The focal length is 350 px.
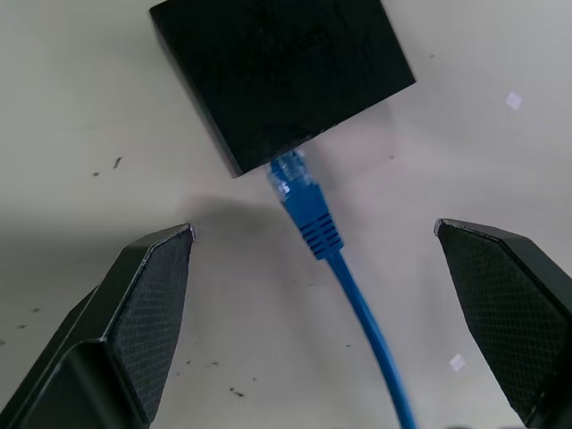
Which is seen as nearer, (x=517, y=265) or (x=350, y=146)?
(x=517, y=265)

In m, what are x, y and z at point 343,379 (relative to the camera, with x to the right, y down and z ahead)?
(0.020, 0.054, 0.114)

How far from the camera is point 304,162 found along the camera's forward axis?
0.366 ft

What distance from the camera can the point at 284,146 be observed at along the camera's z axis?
92 mm

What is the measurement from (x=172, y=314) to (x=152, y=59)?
70 millimetres

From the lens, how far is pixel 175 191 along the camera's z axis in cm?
10.3

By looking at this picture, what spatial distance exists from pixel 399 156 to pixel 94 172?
94 millimetres

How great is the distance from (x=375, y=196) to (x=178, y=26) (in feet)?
0.25

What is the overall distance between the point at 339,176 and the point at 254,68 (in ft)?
0.14

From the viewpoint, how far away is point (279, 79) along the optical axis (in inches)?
3.55

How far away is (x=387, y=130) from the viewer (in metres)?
0.12

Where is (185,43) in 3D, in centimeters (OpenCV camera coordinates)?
(-2.3, -4.2, 8.5)

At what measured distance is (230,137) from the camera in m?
0.09

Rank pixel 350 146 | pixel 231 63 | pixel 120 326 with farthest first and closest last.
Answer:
pixel 350 146
pixel 231 63
pixel 120 326

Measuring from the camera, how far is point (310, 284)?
4.46 inches

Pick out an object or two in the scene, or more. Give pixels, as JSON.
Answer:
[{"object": "blue Ethernet cable", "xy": [313, 224]}]

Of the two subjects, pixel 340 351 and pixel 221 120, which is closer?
pixel 221 120

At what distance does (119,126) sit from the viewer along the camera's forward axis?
9.9 centimetres
